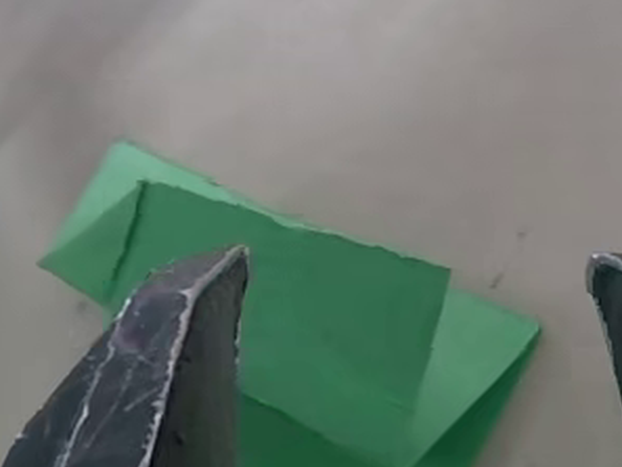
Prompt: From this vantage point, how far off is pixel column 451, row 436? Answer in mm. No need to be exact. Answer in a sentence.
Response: The distance from the camera to pixel column 451, row 436 is 145 millimeters.

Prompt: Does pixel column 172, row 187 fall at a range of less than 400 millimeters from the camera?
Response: Yes.

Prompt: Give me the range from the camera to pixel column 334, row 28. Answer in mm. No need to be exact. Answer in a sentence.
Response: In this image, the depth of pixel column 334, row 28 is roughly 214 millimeters.

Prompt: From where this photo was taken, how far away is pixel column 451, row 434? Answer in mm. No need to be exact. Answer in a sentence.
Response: Measured from the camera, pixel column 451, row 434 is 145 millimeters away.

